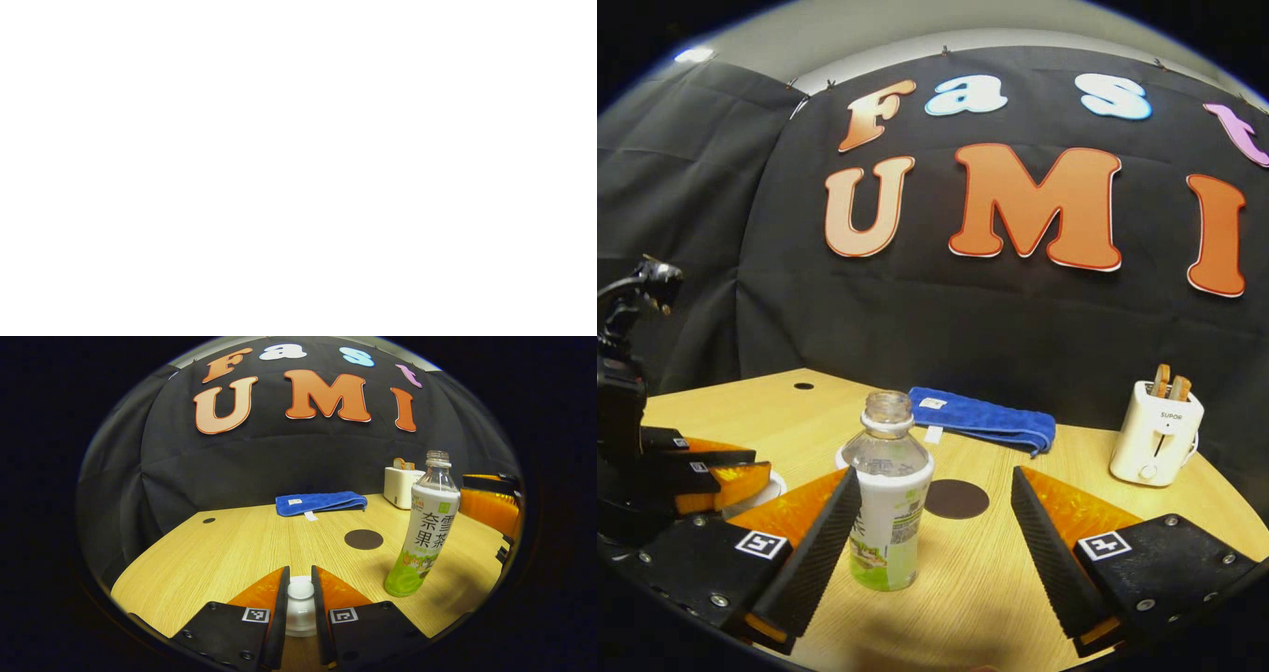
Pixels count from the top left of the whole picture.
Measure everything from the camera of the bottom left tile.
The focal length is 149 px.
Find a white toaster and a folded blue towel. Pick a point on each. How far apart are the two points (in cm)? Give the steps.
White toaster: pixel (401, 485), depth ≈ 45.5 cm
Folded blue towel: pixel (321, 502), depth ≈ 56.1 cm
Difference in the image plane ≈ 30.0 cm
Depth difference = 56.1 - 45.5 = 10.6 cm
Total distance = sqrt(difference in the image plane^2 + depth difference^2) = sqrt(30.0^2 + 10.6^2) = 31.8 cm
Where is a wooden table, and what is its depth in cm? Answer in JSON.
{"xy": [223, 550], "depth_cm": 32.3}
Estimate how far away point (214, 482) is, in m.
0.57
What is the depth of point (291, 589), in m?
0.10
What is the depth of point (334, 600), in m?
0.08
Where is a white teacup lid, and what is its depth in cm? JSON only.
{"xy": [300, 604], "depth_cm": 9.1}
